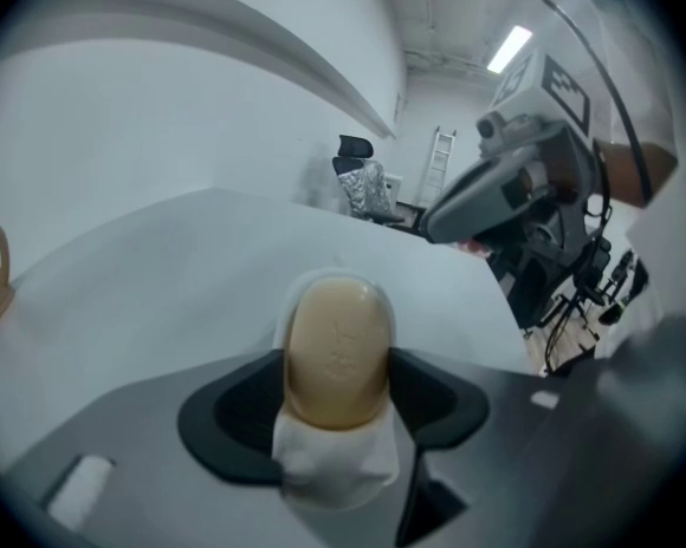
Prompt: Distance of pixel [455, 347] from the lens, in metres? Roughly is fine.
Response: About 0.18 m.

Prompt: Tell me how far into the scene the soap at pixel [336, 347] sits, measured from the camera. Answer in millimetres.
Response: About 90 mm.

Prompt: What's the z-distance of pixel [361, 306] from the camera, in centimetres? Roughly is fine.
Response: About 10 cm.

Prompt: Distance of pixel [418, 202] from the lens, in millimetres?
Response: About 3623 mm.

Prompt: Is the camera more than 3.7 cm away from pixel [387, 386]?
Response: Yes.

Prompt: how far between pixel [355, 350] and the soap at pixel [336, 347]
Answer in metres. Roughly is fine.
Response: About 0.01 m.

